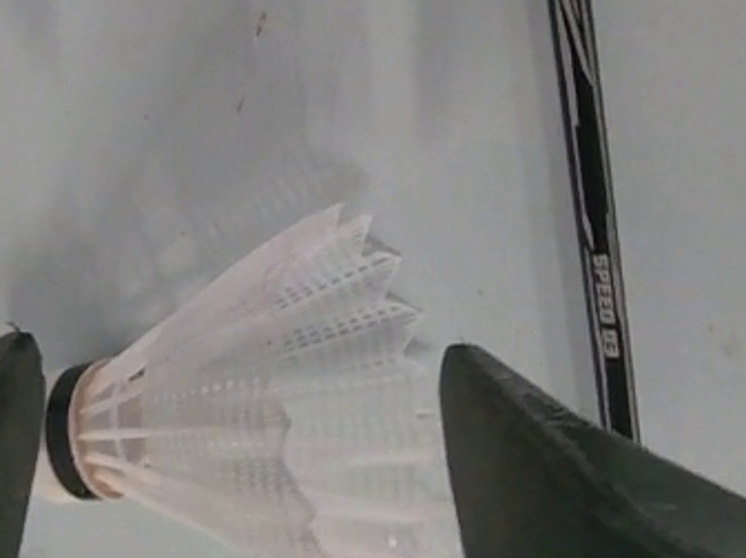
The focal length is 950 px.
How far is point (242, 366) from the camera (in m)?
0.17
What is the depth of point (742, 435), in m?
0.18
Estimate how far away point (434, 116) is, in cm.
16.7
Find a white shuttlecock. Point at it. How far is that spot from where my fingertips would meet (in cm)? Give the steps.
Where the fingertips would meet: pixel (232, 363), depth ~ 14.9 cm
White shuttlecock: pixel (257, 424), depth ~ 16.5 cm
Forward = object depth - fingertip depth = 16.5 - 14.9 = 1.6 cm
Right of the fingertips ~ 0.4 cm
Down from the fingertips ~ 1.2 cm
Distance = sqrt(forward**2 + right**2 + down**2) = sqrt(1.6**2 + 0.4**2 + 1.2**2) = 2.0 cm
